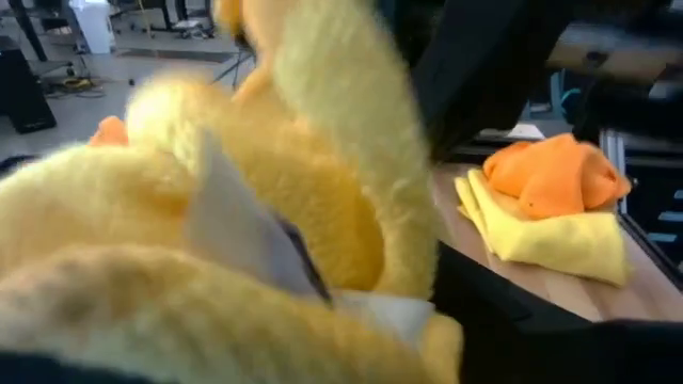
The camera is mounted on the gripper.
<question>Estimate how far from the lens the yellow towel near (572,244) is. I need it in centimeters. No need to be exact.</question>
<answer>35 cm.</answer>
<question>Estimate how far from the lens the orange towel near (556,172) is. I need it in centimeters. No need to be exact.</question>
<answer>38 cm.</answer>
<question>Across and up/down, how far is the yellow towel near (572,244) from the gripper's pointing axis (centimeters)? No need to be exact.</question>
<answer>22 cm to the right / 11 cm down.</answer>
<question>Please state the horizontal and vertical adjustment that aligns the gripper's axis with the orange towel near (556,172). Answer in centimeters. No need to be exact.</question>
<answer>22 cm to the right / 5 cm down.</answer>
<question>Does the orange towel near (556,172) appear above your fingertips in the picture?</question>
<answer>Yes.</answer>
